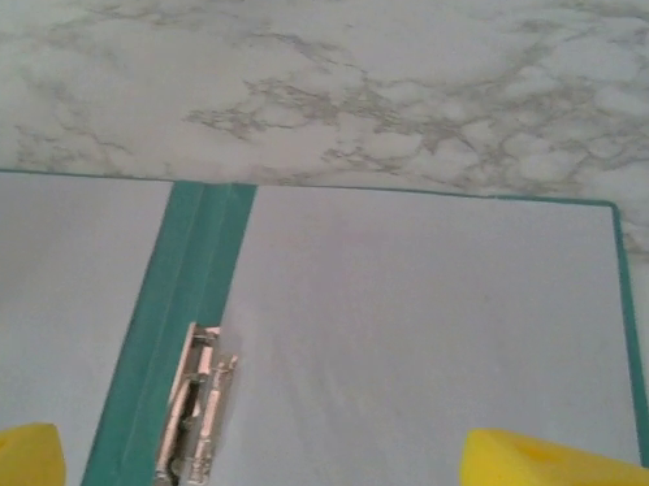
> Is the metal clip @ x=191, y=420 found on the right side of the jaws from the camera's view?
No
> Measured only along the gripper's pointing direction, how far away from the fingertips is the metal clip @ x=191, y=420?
About 144 millimeters
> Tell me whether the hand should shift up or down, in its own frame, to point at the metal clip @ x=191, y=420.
Down
